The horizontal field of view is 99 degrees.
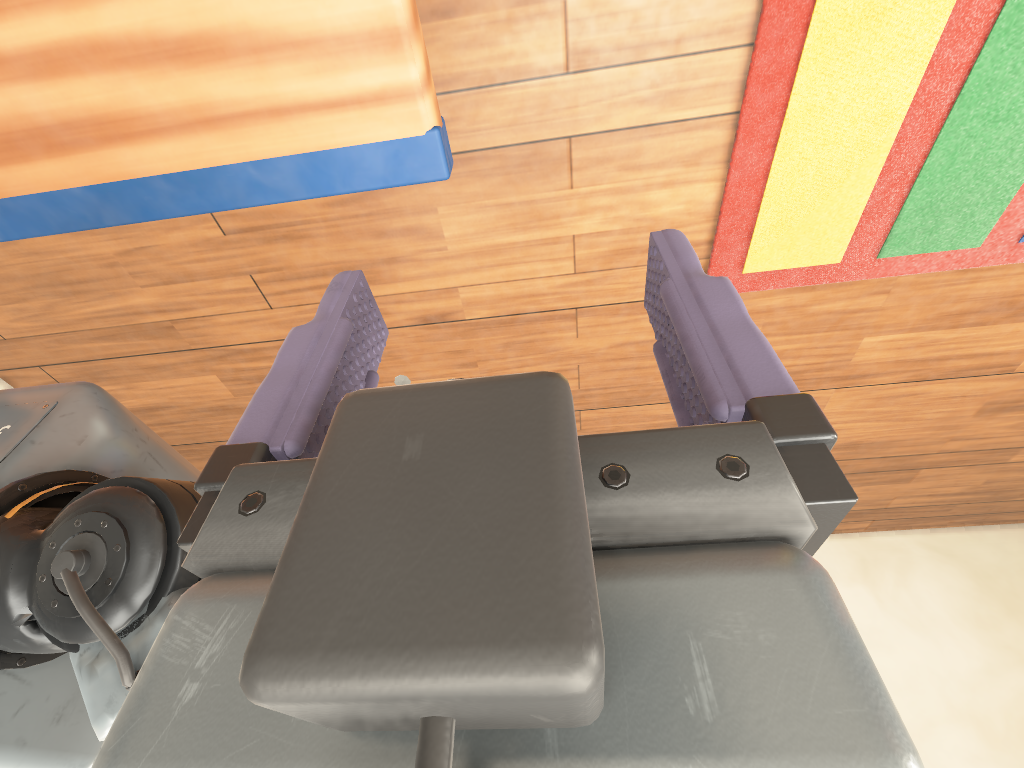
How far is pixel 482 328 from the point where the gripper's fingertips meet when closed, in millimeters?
1379

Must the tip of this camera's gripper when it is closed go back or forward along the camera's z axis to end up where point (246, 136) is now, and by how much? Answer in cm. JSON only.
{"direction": "forward", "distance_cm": 26.5}

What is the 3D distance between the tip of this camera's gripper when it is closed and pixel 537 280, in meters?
1.27

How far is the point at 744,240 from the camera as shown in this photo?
126.7cm

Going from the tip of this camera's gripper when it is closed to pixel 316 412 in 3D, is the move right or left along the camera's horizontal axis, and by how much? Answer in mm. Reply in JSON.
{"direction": "left", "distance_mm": 46}

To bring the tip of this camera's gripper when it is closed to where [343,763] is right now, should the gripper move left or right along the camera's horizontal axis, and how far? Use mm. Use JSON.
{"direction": "left", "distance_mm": 17}

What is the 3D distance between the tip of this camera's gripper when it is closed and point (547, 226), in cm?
118.3

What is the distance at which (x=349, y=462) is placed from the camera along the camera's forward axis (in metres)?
0.05

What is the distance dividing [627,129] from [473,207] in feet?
1.43

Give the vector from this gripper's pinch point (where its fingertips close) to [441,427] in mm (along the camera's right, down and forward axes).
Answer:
(-7, 39, -102)

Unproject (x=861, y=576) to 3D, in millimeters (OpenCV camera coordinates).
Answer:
(1936, 1066, 2444)

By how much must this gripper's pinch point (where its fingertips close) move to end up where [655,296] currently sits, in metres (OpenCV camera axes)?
(0.047, 0.006, -0.014)

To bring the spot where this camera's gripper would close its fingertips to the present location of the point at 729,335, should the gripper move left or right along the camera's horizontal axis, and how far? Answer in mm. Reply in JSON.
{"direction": "right", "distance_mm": 51}

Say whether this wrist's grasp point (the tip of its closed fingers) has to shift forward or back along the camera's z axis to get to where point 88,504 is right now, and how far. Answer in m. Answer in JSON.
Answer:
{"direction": "forward", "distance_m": 0.123}

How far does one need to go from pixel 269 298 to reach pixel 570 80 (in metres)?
1.10

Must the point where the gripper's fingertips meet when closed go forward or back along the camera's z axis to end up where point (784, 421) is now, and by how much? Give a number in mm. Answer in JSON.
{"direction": "back", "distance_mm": 73}

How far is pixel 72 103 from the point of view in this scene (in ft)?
1.31

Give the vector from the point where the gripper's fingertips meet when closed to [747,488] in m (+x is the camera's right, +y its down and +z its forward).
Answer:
(0.036, 0.049, -0.090)

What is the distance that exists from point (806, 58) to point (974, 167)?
1.895 feet

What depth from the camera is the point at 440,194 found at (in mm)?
1194
